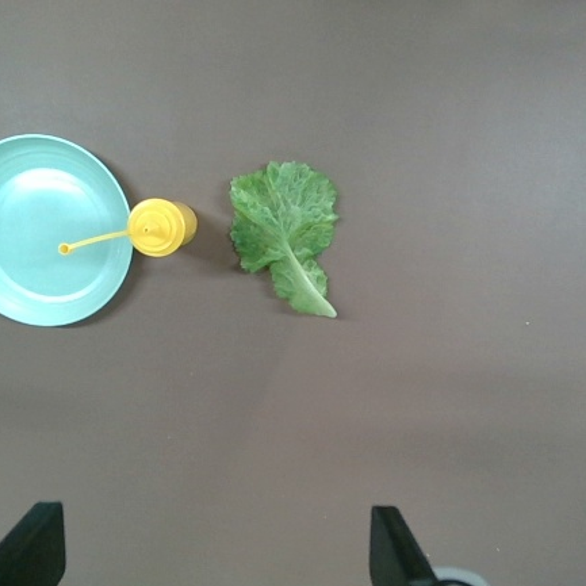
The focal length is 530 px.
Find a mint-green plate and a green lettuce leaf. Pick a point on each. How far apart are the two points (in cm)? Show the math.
Mint-green plate: pixel (31, 192), depth ≈ 55.8 cm
Green lettuce leaf: pixel (284, 219), depth ≈ 54.4 cm
Gap in the image plane ≈ 27.2 cm
Depth gap = 55.8 - 54.4 = 1.4 cm
Distance = sqrt(gap in the image plane^2 + depth gap^2) = sqrt(27.2^2 + 1.4^2) = 27.2 cm
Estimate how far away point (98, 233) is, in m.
0.564
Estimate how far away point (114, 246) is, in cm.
56.0
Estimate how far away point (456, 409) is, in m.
0.599
